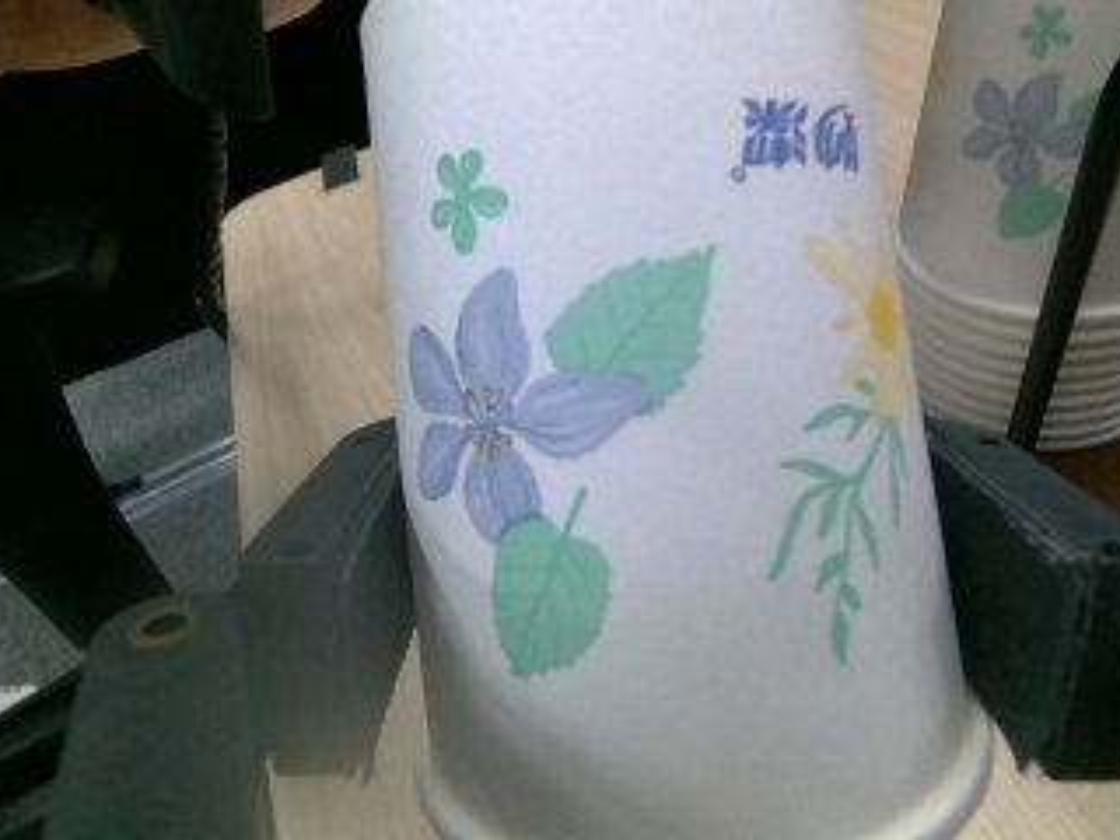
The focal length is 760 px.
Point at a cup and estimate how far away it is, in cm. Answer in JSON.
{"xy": [694, 680], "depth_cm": 5.5}
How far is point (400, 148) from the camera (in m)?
0.064
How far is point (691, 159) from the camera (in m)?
0.056
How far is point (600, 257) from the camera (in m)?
0.056
